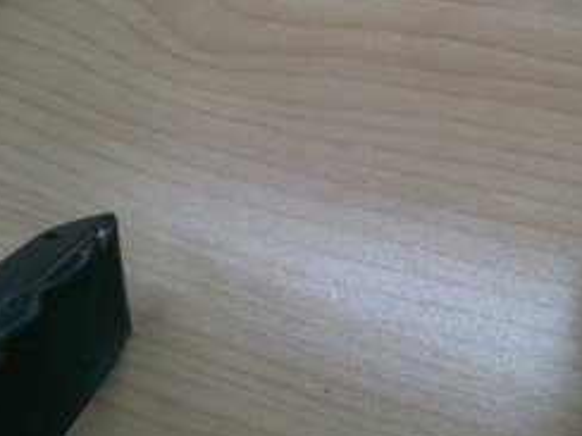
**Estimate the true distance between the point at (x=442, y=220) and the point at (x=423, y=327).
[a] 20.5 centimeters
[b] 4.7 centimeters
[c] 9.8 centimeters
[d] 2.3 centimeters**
d

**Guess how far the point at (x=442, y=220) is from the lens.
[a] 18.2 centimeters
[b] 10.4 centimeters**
b

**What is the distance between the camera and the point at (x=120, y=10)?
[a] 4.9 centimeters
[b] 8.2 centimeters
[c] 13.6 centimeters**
c

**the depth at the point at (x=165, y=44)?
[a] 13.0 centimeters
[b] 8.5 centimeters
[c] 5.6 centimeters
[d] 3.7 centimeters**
a

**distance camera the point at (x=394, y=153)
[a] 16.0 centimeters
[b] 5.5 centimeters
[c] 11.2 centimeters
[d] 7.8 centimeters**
c

